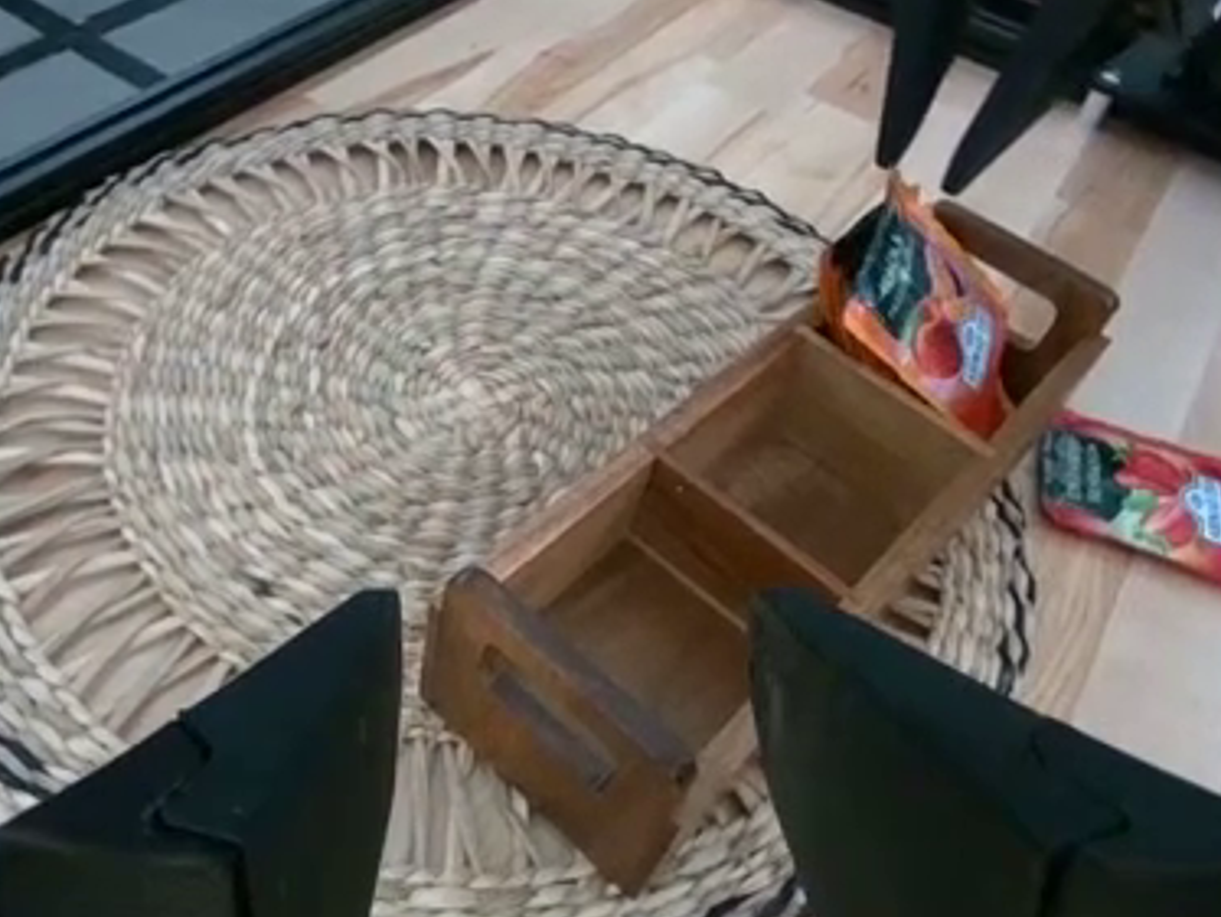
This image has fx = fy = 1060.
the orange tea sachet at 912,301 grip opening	6.8 centimeters
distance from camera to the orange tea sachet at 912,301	33.7 centimeters
